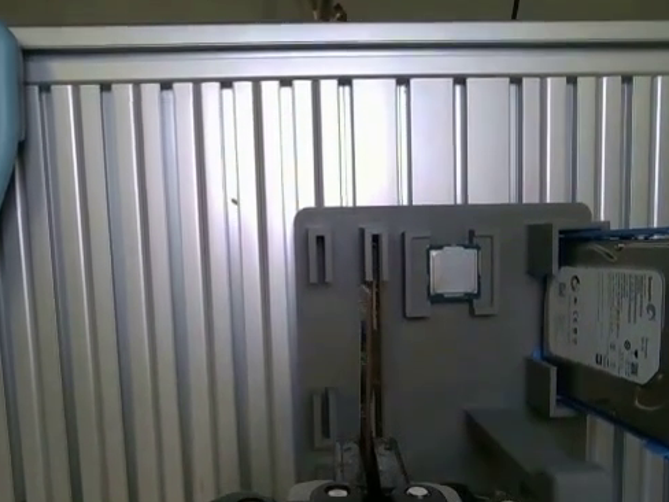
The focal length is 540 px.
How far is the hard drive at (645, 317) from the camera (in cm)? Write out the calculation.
Real size ≈ 9.9 cm
Edge pixels: (645, 240), (645, 436)
Apparent size = 436 - 240 = 196 px
Depth = focal length * real size / apparent size = 540 * 9.9 / 196 = 27.3 cm
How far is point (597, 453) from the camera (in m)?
0.399
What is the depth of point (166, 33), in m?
0.352
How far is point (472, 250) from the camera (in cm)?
35.9
